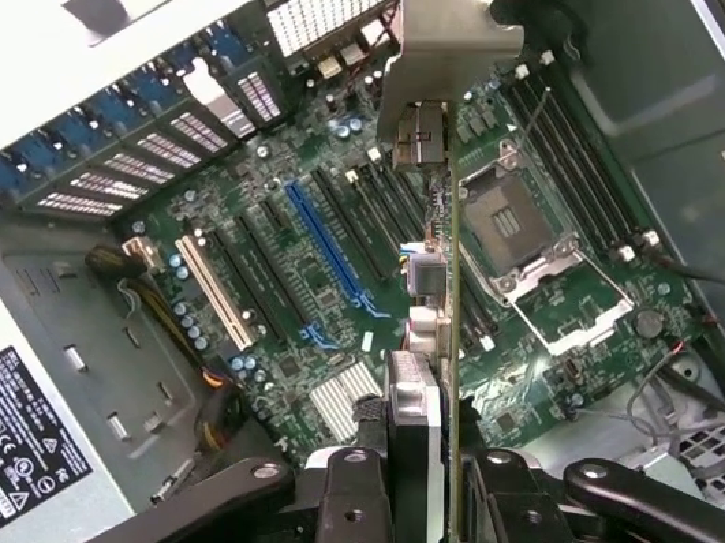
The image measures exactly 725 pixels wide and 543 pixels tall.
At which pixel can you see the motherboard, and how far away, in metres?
(294, 333), 0.379 metres

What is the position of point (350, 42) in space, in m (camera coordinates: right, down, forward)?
(-0.008, -0.154, 0.357)

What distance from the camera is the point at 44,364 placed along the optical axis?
0.779 feet

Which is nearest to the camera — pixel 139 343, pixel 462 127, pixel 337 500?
pixel 337 500

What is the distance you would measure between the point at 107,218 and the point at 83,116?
0.12m

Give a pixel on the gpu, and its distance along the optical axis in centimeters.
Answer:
(451, 319), 13.5 centimeters

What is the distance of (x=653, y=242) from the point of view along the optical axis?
1.174ft

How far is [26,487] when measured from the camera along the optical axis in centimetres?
23.6

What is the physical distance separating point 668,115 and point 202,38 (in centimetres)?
25.8

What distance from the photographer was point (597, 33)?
0.32 metres

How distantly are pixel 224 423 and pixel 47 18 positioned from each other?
1.054ft

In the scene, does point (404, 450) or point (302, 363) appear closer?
point (404, 450)

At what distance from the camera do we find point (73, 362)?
0.848ft

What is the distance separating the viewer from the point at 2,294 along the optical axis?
0.782 ft

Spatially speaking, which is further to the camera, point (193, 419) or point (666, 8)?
point (193, 419)

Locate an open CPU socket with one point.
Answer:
(515, 221)

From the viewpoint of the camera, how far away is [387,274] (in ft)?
1.23

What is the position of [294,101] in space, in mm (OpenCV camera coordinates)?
(-46, -116, 367)

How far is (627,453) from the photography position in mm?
390

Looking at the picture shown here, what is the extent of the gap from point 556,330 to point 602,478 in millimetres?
294
